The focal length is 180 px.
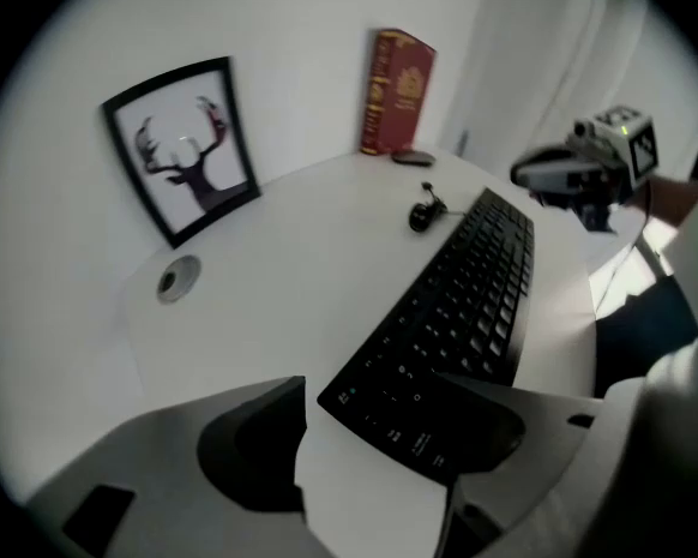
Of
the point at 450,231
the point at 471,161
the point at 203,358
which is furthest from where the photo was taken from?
the point at 471,161

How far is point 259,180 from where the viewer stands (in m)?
0.271

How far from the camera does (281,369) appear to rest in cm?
13.0

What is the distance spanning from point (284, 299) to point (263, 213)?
0.147 m

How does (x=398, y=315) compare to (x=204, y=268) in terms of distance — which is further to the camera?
(x=204, y=268)

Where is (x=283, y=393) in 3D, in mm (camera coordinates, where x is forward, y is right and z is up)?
(61, -25, -43)

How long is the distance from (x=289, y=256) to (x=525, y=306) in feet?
0.863

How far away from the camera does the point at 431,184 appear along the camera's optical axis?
0.280m

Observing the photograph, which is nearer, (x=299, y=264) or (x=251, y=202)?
(x=299, y=264)

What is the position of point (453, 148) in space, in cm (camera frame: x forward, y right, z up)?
(77.8, 56.4, 72.5)

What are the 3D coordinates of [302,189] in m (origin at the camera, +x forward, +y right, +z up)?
(0.273, -0.076, 0.146)

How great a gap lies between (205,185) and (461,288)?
328 millimetres

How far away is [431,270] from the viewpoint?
16.2cm

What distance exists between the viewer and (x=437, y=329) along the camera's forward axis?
0.423ft

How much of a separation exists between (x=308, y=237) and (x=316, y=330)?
114 millimetres

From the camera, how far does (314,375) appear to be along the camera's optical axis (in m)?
0.129

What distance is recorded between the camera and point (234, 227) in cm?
22.1

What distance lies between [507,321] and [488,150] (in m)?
1.067

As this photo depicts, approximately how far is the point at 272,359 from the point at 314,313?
0.171 ft

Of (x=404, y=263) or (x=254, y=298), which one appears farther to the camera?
(x=404, y=263)

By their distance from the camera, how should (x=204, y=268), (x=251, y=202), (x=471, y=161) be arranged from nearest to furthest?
(x=204, y=268)
(x=251, y=202)
(x=471, y=161)

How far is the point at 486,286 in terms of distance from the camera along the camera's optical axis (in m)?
0.153

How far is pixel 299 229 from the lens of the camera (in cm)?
21.8
